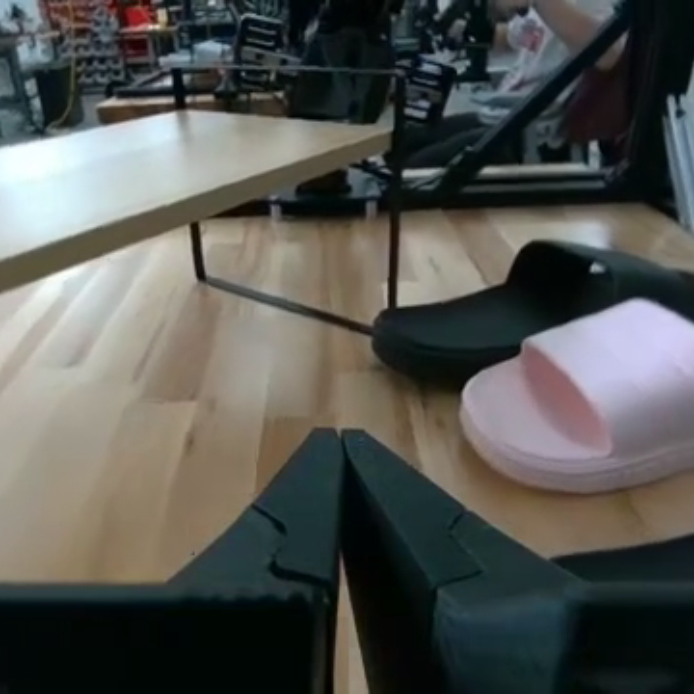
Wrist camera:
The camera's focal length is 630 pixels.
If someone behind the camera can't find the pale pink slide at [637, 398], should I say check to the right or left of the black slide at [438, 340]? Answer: right
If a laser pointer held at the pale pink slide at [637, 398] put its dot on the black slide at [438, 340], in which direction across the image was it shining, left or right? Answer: left
